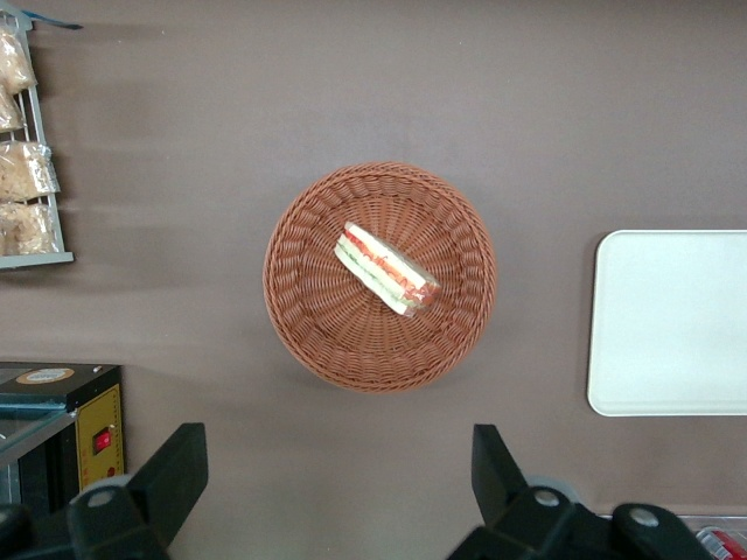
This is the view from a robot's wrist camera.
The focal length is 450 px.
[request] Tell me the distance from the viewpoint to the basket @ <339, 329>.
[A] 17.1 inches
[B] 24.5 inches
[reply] [B] 24.5 inches
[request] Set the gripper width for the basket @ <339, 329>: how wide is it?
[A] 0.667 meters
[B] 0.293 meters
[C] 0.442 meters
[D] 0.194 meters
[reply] [B] 0.293 meters
